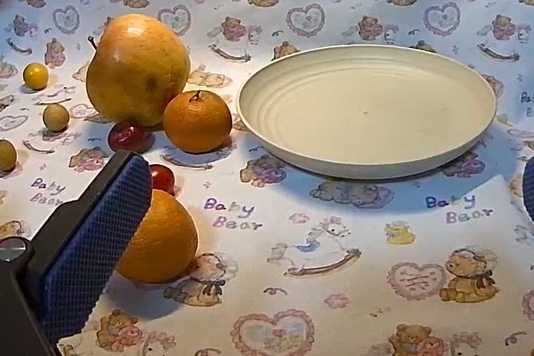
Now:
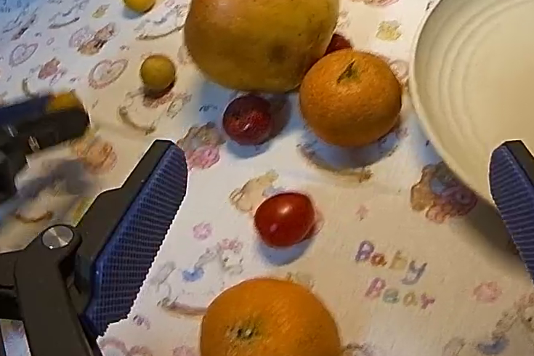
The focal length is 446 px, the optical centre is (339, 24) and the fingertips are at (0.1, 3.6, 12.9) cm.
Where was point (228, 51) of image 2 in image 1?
[119, 78]
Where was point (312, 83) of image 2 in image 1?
[172, 104]
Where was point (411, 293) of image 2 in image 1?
[245, 222]
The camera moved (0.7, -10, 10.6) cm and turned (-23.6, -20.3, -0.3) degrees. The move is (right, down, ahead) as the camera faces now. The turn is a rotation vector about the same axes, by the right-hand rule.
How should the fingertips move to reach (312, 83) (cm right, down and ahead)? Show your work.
In image 1: (172, 104)
Lens distortion: significant, but it mostly cancels in the depth
Without the rotation = (172, 104) rotated by (23.6, 20.3, 0.3) degrees = (338, -84)
Parallax in y = -84 - 83 = -167 px
Pixels from centre = -84 - 24 = -108 px
Depth = (focal length × move down - pixels from centre × move ahead) / parallax = (446 × (-10) - (-108) × 10.6) / (-167) = (-4460 - (-1144.8)) / (-167) = -3315.2 / (-167) = 19.9 cm
Right of the camera = (x - centre x) × depth / focal length = (312 - 339) × 19.9 / 446 = -1.2 cm
Down from the camera = (y - centre y) × depth / focal length = (83 - 24) × 19.9 / 446 = 2.6 cm
From the fingertips = (right, down, depth) - fingertips = (-1.2, 2.6, 19.9) - (0.1, 3.6, 12.9) = (-1.3, -1.0, 7.0) cm
Between the fingers? no
